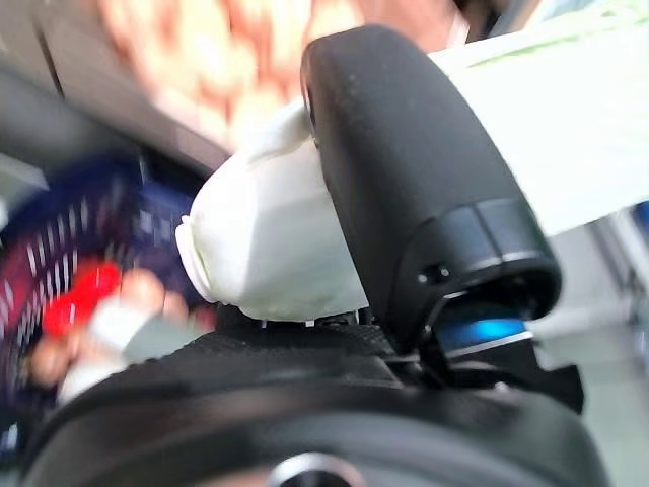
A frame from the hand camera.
What depth would a depth sensor at the camera report for the point at column 316, row 239? Use a full sentence.
From the lens, the point at column 316, row 239 is about 10.7 centimetres away.
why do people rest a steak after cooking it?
resting lets the juices settle back into the meat so fewer run out when you cut it.
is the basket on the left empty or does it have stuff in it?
it has stuff in it.
From where the camera stands, is the spot seen at column 266, row 244 or the point at column 139, row 356 closer? Use a full sentence.
In the depth comparison of the spot seen at column 266, row 244 and the point at column 139, row 356, the closer one is the spot seen at column 266, row 244.
So how far is the point at column 231, row 209 from the spot seen at column 266, row 244? Use a full sentence.
A string stretched from the point at column 231, row 209 to the spot seen at column 266, row 244 would measure 1.7 centimetres.
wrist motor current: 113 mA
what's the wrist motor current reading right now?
the wrist motor current is 113 mA.
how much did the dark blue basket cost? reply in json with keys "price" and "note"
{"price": null, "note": "can't tell the price of the basket from a photo"}
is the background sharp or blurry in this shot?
the background is quite blurry.
